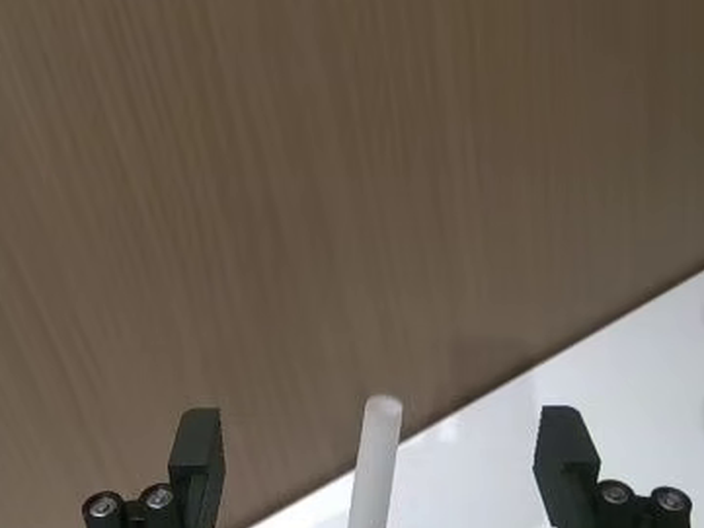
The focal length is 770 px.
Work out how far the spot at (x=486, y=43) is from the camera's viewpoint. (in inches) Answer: It's about 16.4 in away.
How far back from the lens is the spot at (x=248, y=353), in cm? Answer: The spot at (x=248, y=353) sits about 39.8 cm away.
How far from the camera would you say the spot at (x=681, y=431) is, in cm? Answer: Around 43.3 cm.
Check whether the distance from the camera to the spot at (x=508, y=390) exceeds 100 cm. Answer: Nope
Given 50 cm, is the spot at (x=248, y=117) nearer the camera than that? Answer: Yep
